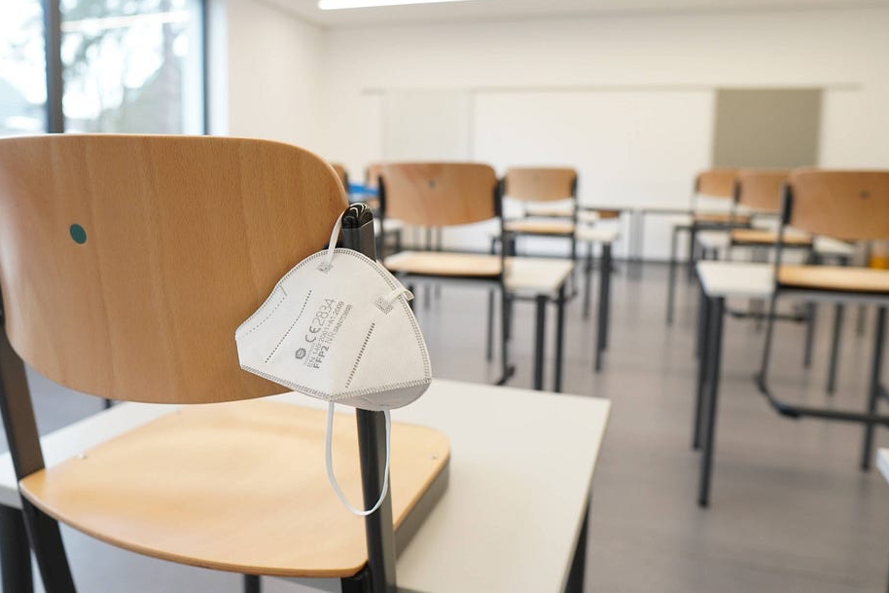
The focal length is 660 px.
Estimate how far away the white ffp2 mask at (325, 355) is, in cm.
43.5
